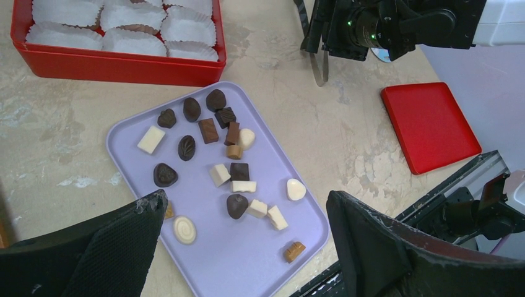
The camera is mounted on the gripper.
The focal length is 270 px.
The estimated width of the chocolate at x=236, y=201 is 0.030 metres.
The estimated depth of the red box at x=55, y=62 from the camera is 0.321 metres.
The distance between the lens and the lilac tray is 0.359 metres.
The straight-line distance between the chocolate at x=236, y=201 and the lilac tray at x=232, y=264 is 0.085 metres.
